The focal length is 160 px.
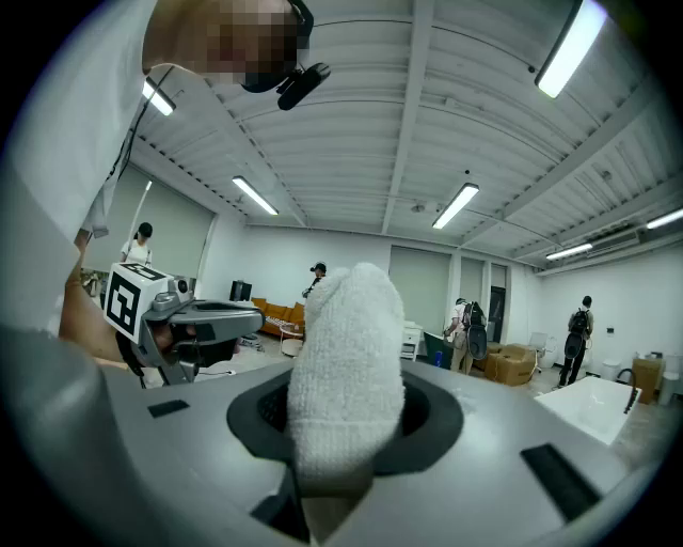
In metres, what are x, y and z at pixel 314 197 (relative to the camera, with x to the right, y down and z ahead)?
(-0.586, -1.515, 2.991)

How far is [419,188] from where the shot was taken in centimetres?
220.3

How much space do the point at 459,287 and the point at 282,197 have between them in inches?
179.22

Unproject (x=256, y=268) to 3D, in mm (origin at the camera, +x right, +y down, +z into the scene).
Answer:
(-2447, -142, 4209)

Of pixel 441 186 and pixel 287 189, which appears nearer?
pixel 441 186

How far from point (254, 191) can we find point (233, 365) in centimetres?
268.8

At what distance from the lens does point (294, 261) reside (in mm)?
4109

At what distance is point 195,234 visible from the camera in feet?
9.964

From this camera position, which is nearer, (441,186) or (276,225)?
(441,186)

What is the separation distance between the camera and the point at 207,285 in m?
3.396

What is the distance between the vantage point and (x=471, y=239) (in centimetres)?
296.0

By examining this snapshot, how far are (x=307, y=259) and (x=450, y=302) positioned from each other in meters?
3.791

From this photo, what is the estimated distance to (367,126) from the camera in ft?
4.507

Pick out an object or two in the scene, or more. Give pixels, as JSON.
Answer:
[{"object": "thick roll", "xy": [347, 363]}]

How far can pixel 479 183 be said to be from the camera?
169.0 cm

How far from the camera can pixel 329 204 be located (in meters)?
3.192

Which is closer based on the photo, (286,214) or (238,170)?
(238,170)

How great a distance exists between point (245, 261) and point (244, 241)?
23.29 inches
